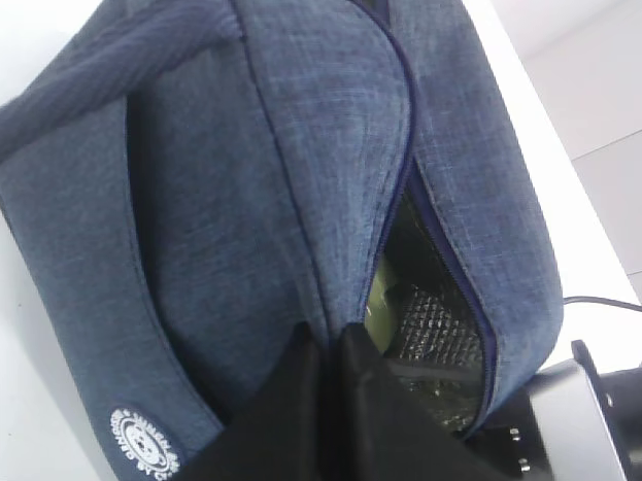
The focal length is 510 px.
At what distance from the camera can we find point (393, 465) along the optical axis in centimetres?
6.7

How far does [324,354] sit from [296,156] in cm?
4.0

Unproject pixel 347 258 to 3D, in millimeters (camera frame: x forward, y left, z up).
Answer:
(108, -6, -4)

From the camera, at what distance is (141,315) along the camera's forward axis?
0.455ft

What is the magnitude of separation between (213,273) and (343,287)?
0.036m

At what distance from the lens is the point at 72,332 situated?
0.158 metres

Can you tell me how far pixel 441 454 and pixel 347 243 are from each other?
4.9 cm

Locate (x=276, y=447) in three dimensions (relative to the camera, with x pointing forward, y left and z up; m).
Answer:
(0.071, 0.006, -0.028)

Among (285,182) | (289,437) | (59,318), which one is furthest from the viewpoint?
(59,318)

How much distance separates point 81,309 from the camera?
15.2 centimetres

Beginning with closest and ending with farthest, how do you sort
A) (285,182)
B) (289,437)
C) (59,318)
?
(289,437)
(285,182)
(59,318)

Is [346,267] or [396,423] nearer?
[396,423]

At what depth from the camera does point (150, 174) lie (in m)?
0.129

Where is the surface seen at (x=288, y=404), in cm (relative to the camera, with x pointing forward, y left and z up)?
(8.3, 0.5, -2.6)

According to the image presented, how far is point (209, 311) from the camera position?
126 mm

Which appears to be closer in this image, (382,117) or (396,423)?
(396,423)

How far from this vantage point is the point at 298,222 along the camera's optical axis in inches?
4.10

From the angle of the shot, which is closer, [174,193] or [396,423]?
[396,423]

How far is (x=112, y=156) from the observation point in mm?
132

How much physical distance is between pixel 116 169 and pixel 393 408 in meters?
0.094

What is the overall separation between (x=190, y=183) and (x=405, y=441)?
79mm

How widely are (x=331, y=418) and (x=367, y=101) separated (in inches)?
2.67

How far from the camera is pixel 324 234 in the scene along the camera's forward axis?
0.343 ft
